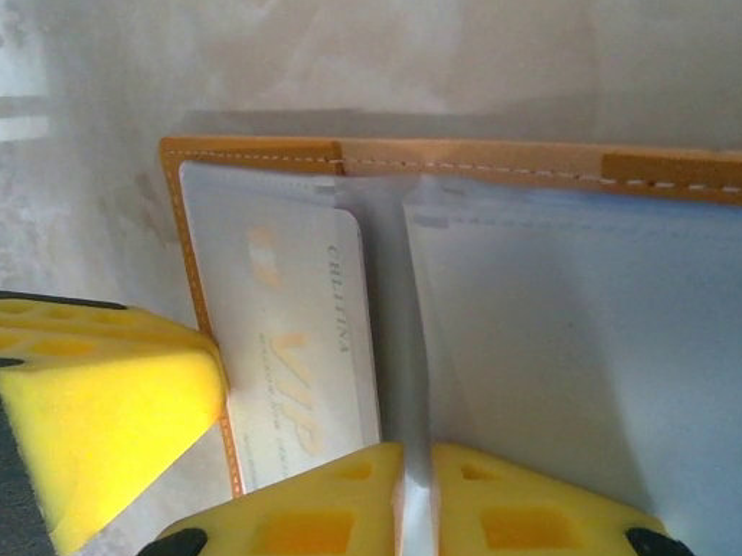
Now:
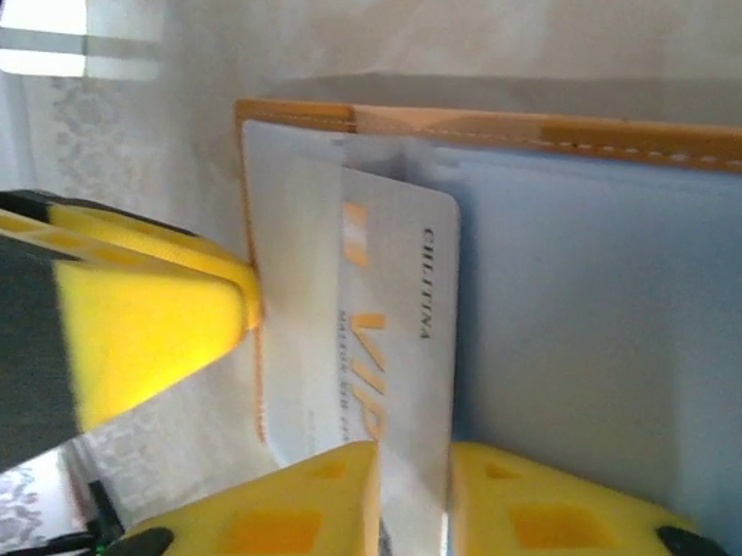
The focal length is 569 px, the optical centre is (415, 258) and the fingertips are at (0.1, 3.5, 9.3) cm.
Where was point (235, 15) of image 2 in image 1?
[118, 53]
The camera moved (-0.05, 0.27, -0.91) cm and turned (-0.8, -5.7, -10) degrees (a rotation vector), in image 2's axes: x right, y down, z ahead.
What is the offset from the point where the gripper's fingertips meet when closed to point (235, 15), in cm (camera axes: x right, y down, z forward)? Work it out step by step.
Match in image 1: (118, 53)
Lens distortion: small, but the point shifts too little to triangulate reliably
Estimated depth ≈ 16.0 cm
Right of the camera = (x − centre x) × depth ÷ focal length = (235 − 415) × 16.0 ÷ 569 = -5.1 cm
Down from the camera = (y − centre y) × depth ÷ focal length = (15 − 258) × 16.0 ÷ 569 = -6.8 cm
Offset = (right, down, depth) − fingertips = (-5.1, -6.8, 16.0) − (0.1, 3.5, 9.3) = (-5.2, -10.3, 6.7) cm
Between the fingers? no
